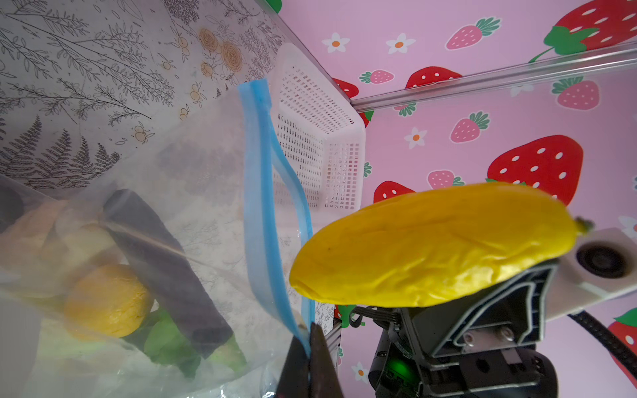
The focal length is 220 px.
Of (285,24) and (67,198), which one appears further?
(285,24)

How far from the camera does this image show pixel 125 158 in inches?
10.19

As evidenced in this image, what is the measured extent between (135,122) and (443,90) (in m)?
0.743

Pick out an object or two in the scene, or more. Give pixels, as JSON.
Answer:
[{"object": "blue zipper", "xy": [262, 192]}, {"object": "white mesh basket", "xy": [320, 138]}, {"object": "yellow banana", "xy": [430, 248]}, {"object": "lemon", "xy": [107, 299]}]

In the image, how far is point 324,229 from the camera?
0.113m

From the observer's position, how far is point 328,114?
0.513 m

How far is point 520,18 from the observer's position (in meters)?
0.435

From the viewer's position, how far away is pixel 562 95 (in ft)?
1.722

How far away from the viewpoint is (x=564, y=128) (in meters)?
0.520

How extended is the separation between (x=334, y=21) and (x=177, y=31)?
0.327 meters

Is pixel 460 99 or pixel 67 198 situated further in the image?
pixel 460 99

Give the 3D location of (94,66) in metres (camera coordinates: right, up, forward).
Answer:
(-0.223, 0.139, 0.232)

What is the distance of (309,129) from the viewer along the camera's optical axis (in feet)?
1.833

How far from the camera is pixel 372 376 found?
0.840ft

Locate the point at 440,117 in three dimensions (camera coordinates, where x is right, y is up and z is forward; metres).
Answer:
(0.394, 0.256, 0.665)

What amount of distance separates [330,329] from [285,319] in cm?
72.5

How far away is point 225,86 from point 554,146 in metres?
0.740

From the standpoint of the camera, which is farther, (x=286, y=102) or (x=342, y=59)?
(x=342, y=59)
